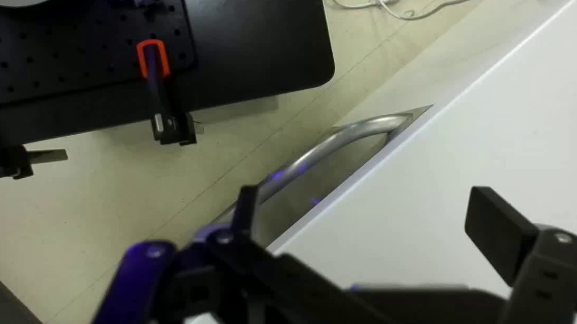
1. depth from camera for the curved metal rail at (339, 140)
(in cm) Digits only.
53.0
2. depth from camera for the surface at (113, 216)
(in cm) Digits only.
127.4
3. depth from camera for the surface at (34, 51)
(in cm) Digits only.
40.7
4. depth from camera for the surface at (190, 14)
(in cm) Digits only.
42.7
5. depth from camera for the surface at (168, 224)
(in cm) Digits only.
128.4
